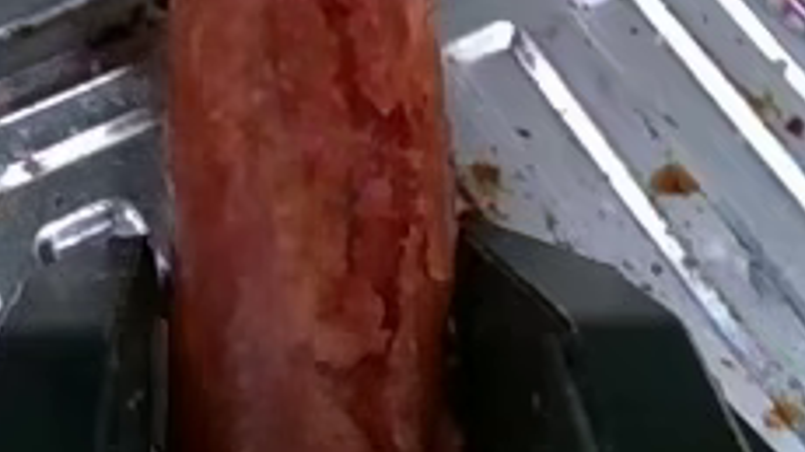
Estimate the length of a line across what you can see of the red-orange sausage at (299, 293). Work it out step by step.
Real span: about 1.7 cm
Endpoints: (171, 295), (448, 292)
Span in pixels = sqrt((448 - 171)^2 + (295 - 292)^2) = 277 px
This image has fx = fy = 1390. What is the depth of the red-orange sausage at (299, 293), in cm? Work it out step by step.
Depth = focal length * real span / span in pixels = 1390 * 1.7 / 277 = 8.5 cm
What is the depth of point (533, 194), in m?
0.12
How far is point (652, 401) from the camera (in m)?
0.07
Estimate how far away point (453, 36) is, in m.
0.13
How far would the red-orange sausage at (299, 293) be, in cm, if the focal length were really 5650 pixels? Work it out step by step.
Depth = focal length * real span / span in pixels = 5650 * 1.7 / 277 = 34.7 cm
